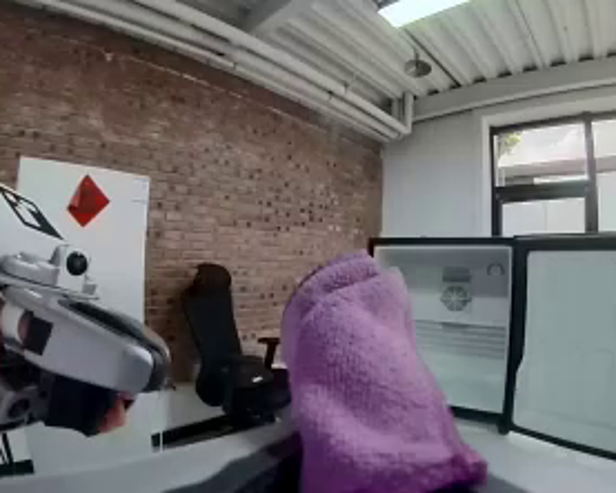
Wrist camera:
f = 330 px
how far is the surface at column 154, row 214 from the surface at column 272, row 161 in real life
around 0.96 meters
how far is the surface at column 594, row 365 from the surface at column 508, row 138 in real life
around 2.89 meters
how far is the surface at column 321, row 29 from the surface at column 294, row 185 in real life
around 1.17 meters
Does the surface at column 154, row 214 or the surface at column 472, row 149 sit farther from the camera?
the surface at column 472, row 149
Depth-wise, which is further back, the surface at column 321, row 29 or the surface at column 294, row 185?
the surface at column 294, row 185
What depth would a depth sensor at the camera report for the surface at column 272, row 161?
around 2.49 meters
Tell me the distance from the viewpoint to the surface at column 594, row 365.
around 0.47 meters
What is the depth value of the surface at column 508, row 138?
around 2.72 meters
